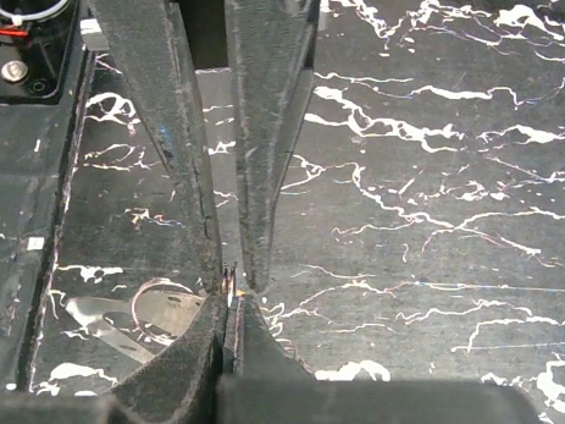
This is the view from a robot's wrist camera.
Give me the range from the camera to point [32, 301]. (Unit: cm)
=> 32.6 cm
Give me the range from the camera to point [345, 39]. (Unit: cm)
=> 44.9 cm
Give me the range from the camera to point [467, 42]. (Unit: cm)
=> 45.8 cm
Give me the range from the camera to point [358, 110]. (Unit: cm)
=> 41.5 cm
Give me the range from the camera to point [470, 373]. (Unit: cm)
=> 32.6 cm
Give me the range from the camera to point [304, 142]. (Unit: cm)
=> 39.7 cm
